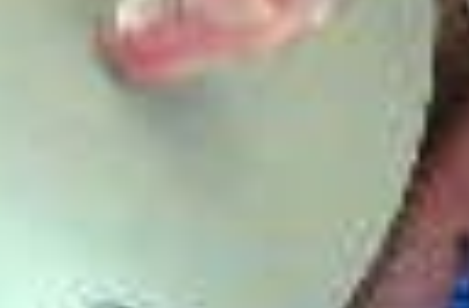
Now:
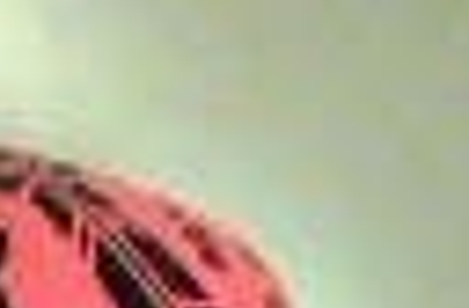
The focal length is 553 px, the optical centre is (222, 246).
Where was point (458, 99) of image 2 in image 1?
[291, 65]
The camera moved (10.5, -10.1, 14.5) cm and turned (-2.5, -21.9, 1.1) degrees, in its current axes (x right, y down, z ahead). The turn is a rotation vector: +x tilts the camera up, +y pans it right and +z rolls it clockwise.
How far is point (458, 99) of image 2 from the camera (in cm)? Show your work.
Match in image 1: (291, 65)
Lens distortion: too large to triangulate
Depth by eye ≈ 23.0 cm
